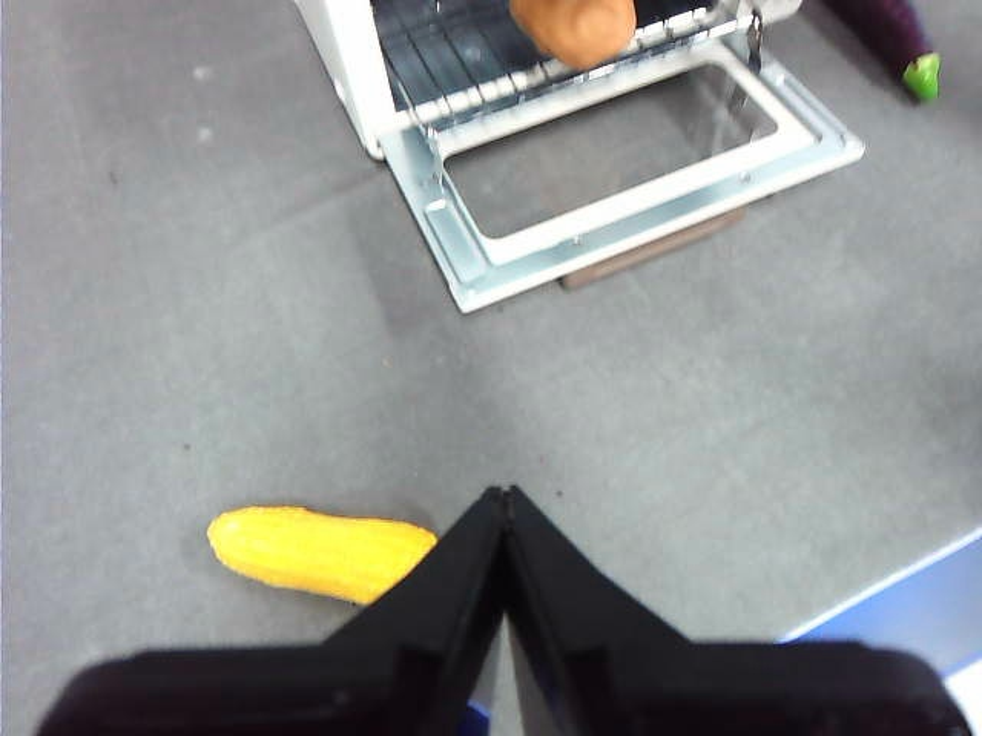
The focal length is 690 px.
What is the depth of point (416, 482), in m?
0.423
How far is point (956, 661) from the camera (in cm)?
36.5
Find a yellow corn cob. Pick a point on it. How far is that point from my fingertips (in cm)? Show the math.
Where the fingertips would meet: pixel (508, 536), depth ≈ 12.3 cm
Yellow corn cob: pixel (322, 554), depth ≈ 36.5 cm
Forward = object depth − fingertip depth = 36.5 − 12.3 = 24.2 cm
Right of the fingertips ≈ -9.5 cm
Down from the fingertips ≈ 6.7 cm
Straight-line distance = √(forward² + right² + down²) = √(24.2² + (-9.5)² + 6.7²) = 26.8 cm
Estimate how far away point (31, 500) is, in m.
0.431
